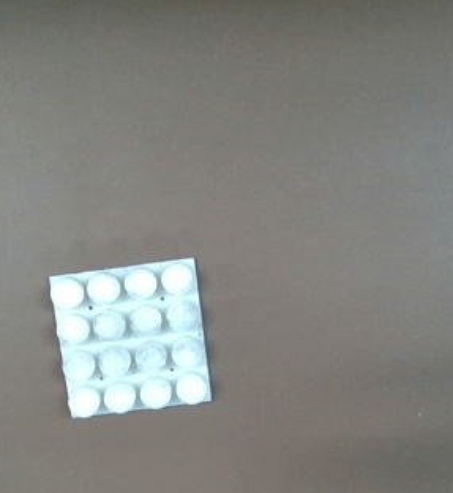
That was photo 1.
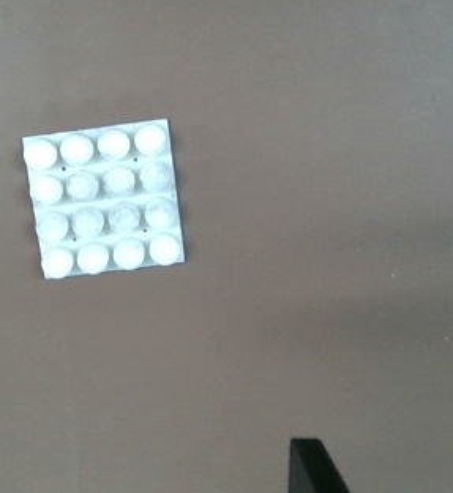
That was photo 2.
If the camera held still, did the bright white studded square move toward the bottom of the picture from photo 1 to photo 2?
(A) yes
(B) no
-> B
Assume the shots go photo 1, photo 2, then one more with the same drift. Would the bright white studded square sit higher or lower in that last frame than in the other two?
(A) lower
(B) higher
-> B
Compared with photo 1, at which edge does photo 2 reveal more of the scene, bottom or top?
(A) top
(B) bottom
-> B
